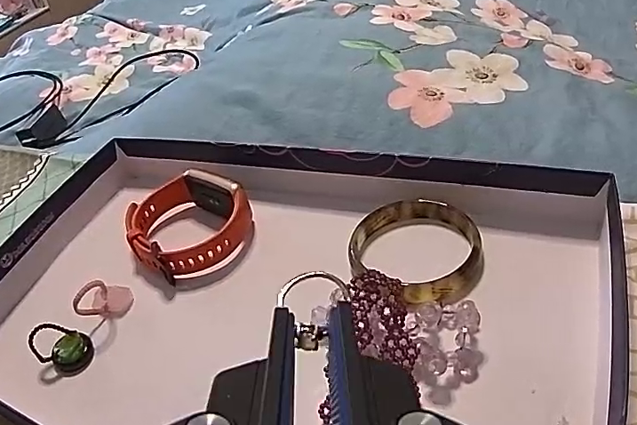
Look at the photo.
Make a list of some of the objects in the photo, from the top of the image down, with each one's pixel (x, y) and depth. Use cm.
red smart watch: [225, 198], 28.4 cm
tortoiseshell bangle: [449, 289], 22.4 cm
pink hair tie: [112, 301], 25.4 cm

